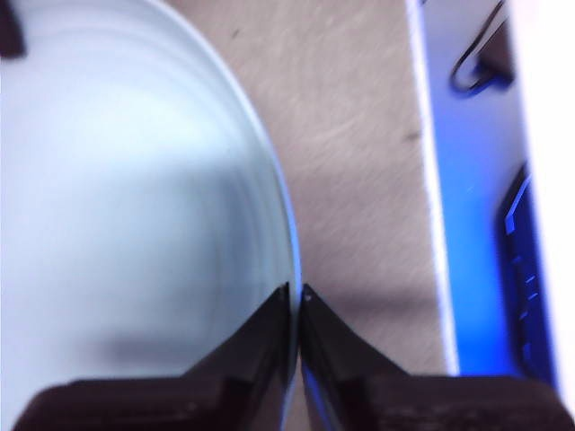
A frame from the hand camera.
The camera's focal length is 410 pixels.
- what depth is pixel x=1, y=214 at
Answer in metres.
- 0.19 metres or so.
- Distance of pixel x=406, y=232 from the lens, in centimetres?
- It's about 24 centimetres away.
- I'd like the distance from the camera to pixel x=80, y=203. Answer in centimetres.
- I'd say 19 centimetres.
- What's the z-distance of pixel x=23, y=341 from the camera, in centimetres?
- Maybe 19 centimetres.
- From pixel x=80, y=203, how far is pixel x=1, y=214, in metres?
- The distance is about 0.04 metres.
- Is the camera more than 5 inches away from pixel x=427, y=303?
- yes
